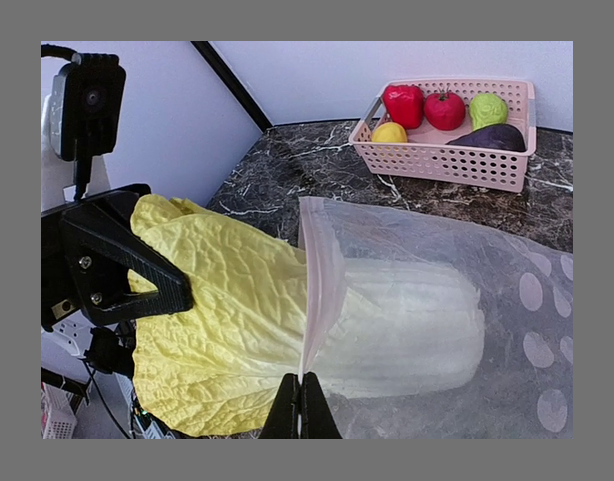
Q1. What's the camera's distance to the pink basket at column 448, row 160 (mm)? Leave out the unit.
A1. 361

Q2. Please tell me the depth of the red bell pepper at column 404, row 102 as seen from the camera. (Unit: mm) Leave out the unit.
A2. 455

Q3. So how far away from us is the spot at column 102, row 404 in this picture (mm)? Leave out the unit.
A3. 519

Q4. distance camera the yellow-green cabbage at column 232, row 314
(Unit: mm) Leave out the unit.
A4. 109

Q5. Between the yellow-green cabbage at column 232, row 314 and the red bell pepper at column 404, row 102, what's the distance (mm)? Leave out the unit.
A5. 497

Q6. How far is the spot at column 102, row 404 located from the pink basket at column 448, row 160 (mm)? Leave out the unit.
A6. 903

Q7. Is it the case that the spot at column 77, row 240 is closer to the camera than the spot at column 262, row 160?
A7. yep

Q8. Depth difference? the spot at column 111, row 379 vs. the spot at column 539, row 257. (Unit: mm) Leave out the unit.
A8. 291

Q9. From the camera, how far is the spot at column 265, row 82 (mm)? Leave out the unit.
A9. 710

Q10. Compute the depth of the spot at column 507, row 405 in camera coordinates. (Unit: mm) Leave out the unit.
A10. 196

